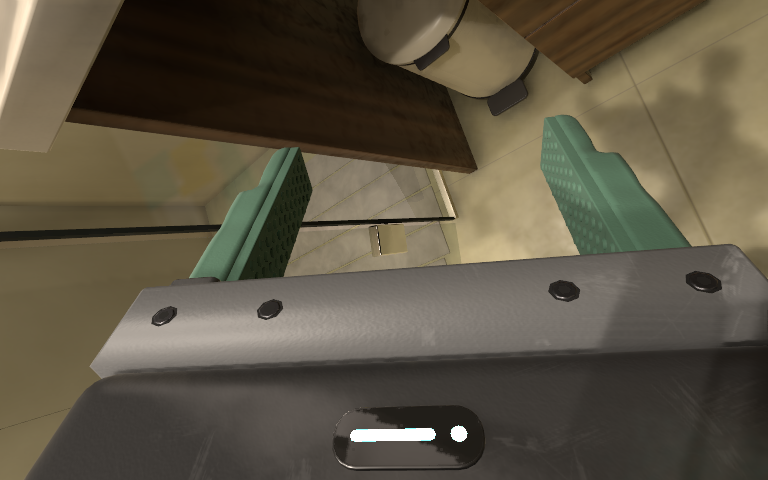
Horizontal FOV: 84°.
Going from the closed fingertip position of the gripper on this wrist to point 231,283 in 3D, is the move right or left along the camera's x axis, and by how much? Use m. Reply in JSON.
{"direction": "left", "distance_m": 0.043}

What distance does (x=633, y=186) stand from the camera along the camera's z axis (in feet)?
0.357

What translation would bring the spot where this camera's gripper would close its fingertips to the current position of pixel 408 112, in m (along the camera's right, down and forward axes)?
(0.032, -0.206, 0.633)

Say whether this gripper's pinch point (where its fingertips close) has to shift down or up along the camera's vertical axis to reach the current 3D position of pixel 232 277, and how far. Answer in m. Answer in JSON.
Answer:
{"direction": "down", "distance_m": 0.041}

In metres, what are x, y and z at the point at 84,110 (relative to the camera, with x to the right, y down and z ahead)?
(-0.257, -0.111, 0.366)

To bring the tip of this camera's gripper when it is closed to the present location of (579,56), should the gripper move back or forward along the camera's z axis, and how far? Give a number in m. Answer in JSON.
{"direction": "forward", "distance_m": 0.473}

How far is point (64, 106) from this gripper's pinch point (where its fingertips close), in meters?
0.297

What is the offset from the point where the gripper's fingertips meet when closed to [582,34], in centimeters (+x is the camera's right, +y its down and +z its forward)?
(25.4, -24.5, 41.3)

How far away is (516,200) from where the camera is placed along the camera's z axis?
887mm

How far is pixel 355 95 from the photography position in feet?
2.240

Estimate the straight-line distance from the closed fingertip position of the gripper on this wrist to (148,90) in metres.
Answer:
0.371

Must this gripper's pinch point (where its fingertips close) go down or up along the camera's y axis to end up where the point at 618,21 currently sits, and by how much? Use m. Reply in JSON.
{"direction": "up", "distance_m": 0.261}

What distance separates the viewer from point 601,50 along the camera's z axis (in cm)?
63.7

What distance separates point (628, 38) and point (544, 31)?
18.7cm

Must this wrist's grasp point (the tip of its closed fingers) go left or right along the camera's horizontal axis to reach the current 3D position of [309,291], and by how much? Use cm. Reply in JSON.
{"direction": "left", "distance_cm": 2.7}

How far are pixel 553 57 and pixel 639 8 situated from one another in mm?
113

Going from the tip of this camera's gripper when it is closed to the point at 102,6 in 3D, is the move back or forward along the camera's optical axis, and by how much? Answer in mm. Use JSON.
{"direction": "forward", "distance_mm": 85}

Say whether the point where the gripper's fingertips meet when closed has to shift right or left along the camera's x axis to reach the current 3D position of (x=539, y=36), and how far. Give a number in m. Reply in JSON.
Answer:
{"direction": "right", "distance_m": 0.185}

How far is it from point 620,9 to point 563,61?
3.94 inches

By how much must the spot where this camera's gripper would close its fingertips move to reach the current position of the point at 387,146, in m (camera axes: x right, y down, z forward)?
(-0.008, -0.122, 0.537)
